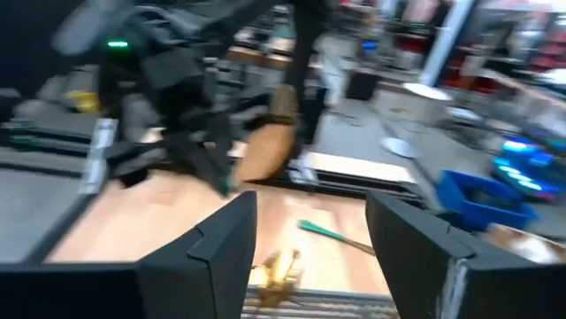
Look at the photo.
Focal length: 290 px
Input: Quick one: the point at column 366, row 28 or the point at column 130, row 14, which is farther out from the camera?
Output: point at column 366, row 28
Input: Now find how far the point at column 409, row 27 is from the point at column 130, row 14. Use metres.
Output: 5.05
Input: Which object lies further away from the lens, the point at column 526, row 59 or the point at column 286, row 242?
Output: point at column 526, row 59
